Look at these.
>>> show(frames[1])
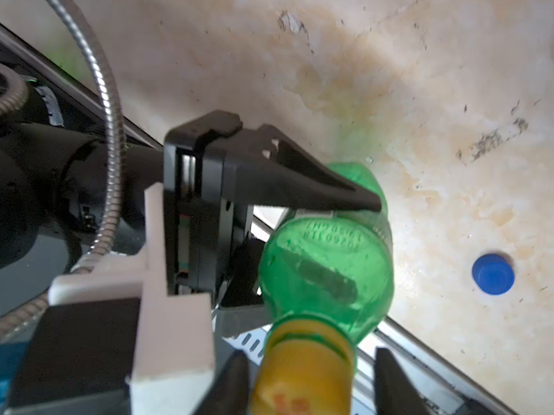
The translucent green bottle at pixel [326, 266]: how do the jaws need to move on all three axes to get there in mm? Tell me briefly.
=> Roughly 5 mm right, 5 mm up and 41 mm forward.
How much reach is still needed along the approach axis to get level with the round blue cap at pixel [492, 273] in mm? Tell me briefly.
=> The round blue cap at pixel [492, 273] is 159 mm ahead.
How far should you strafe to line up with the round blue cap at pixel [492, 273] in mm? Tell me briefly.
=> That's 156 mm right.
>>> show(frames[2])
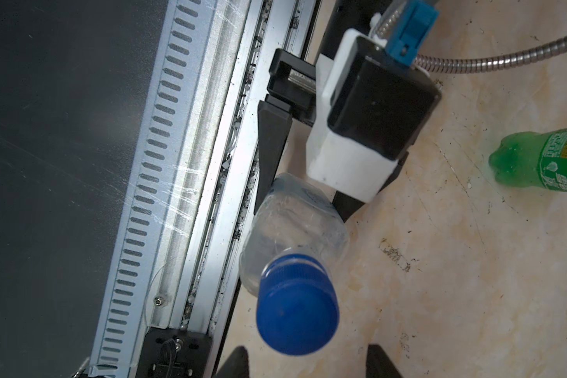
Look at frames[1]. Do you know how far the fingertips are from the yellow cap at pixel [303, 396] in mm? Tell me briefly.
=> 10 mm away.
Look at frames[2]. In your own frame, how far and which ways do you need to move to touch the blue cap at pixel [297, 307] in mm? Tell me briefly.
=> The fingertips need to go 4 mm left, 18 mm up and 9 mm forward.
